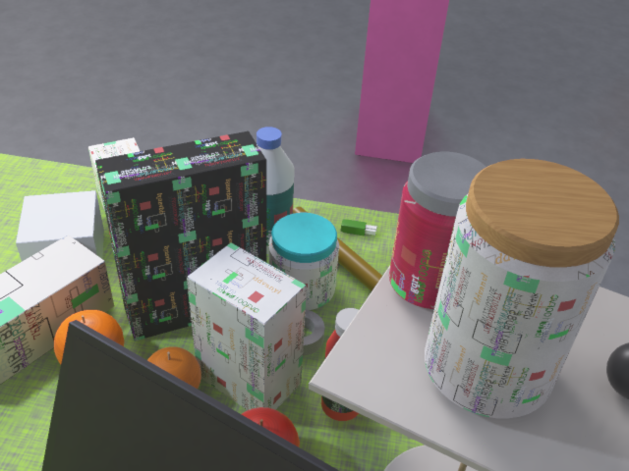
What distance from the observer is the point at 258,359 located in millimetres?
674

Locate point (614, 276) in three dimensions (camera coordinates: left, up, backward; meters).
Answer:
(-0.810, -0.110, -1.883)

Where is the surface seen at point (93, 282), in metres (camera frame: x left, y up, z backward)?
(0.253, -0.053, -0.800)

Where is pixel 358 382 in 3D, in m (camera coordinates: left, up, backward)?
(-0.030, -0.100, -0.477)

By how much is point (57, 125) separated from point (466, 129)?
1373 millimetres

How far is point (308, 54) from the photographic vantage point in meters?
2.755

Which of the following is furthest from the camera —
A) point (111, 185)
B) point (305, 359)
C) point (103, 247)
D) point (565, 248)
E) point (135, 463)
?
point (103, 247)

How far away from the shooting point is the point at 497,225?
14.60 inches

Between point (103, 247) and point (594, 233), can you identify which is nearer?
point (594, 233)

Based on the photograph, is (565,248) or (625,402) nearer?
(565,248)

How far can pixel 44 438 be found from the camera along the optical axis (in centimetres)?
71.2

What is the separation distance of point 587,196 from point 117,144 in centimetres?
73.1

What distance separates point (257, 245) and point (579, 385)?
1.329 feet

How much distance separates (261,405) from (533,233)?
1.411ft

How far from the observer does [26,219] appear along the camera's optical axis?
858 millimetres

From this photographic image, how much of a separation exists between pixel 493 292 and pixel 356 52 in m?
2.518

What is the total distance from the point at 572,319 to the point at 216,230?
43.7 cm

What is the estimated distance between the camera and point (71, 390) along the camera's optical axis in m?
0.573

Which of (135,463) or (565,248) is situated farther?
(135,463)

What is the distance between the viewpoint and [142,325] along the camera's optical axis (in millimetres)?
798

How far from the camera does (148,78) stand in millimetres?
2560

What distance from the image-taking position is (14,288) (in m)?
0.759

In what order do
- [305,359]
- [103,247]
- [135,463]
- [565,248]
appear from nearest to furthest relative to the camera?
[565,248], [135,463], [305,359], [103,247]
